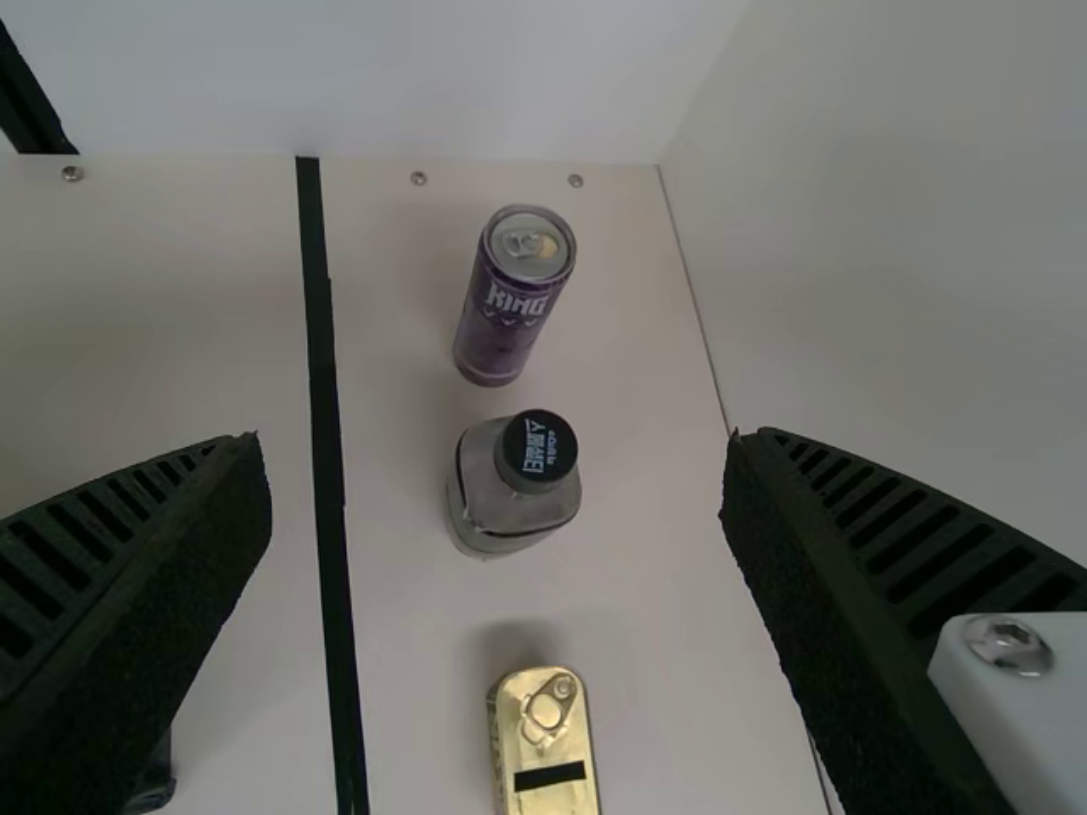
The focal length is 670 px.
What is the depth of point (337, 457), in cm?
46.5
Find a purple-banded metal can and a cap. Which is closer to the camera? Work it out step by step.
Purple-banded metal can: pixel (527, 255), depth ≈ 38.0 cm
Cap: pixel (537, 442), depth ≈ 32.6 cm
Comparison: 32.6 < 38.0
Closer to the camera: cap
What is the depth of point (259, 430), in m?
0.459
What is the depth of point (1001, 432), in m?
0.327
